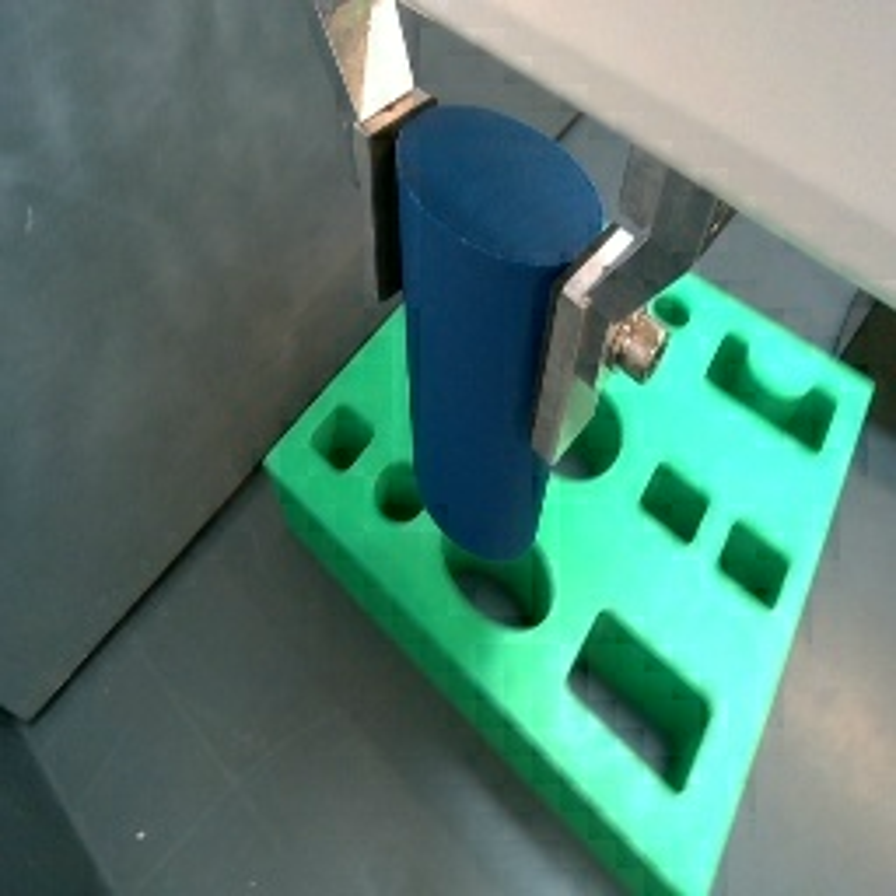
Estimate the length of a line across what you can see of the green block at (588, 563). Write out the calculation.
Actual span ≈ 23.9 cm
Opposite edges: (454, 698), (805, 347)
Span in pixels = √((805 − 454)² + (698 − 347)²) = 496 px
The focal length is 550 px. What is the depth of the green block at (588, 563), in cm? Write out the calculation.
Distance = focal length × actual span / span in pixels = 550 × 23.9 / 496 = 26.5 cm
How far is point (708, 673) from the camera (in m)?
0.223
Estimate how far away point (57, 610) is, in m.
0.264
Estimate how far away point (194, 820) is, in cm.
24.4
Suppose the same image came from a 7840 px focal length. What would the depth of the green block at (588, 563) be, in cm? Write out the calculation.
Distance = focal length × actual span / span in pixels = 7840 × 23.9 / 496 = 377.8 cm
